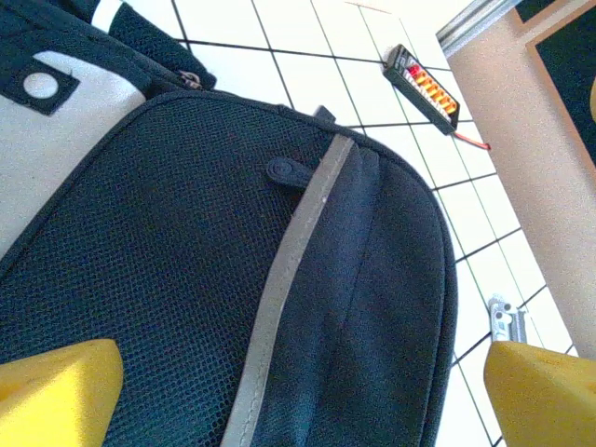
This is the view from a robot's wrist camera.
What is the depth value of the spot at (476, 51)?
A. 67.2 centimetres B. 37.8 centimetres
A. 67.2 centimetres
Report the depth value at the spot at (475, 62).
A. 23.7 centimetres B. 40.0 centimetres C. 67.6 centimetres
C. 67.6 centimetres
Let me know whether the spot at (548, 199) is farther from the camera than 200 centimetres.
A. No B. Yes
A. No
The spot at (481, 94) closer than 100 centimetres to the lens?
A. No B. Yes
B. Yes
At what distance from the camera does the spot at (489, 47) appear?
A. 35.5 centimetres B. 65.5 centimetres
B. 65.5 centimetres
